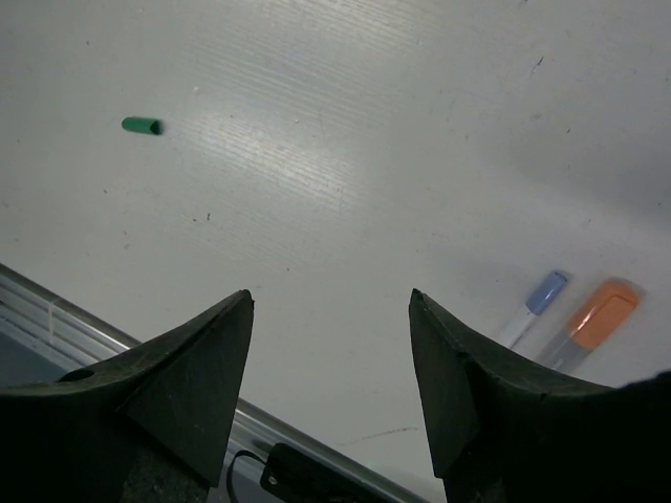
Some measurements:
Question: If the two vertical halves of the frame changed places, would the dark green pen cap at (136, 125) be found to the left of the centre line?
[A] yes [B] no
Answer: B

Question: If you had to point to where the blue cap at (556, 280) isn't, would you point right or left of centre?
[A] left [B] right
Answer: A

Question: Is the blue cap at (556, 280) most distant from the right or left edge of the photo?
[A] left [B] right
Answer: A

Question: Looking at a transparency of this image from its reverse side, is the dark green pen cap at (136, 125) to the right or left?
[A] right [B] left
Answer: A

